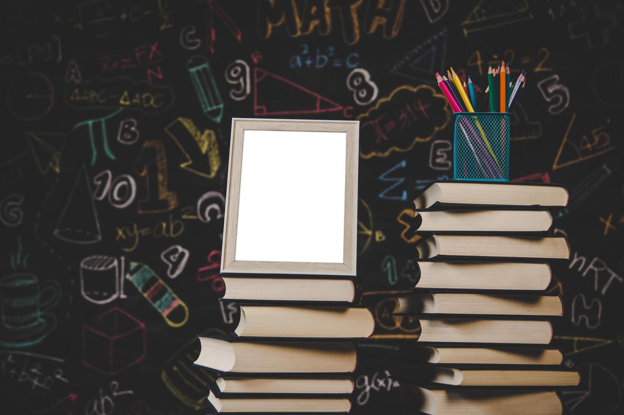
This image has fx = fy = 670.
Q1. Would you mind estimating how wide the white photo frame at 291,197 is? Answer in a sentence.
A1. Width-wise, the white photo frame at 291,197 comes in at 18.9 cm.

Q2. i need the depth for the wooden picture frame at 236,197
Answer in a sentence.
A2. The wooden picture frame at 236,197 has a depth from the camera of 96.3 cm.

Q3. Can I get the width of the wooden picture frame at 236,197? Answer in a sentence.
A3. The span of the wooden picture frame at 236,197 from edge to edge is 18.6 cm.

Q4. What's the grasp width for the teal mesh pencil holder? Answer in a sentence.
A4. Width-wise, the teal mesh pencil holder comes in at 8.3 cm.

